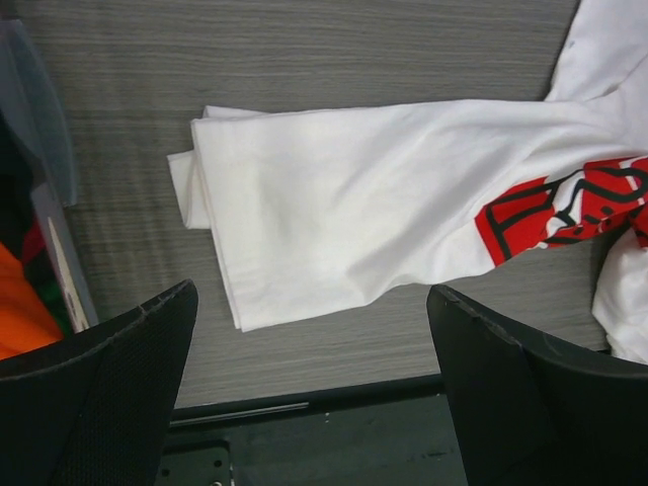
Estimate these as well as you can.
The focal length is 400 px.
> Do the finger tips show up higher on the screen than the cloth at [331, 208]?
No
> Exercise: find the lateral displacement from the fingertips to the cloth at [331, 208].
10 mm to the right
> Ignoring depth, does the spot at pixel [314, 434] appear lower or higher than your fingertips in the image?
Lower
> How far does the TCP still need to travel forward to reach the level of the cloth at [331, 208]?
Approximately 149 mm
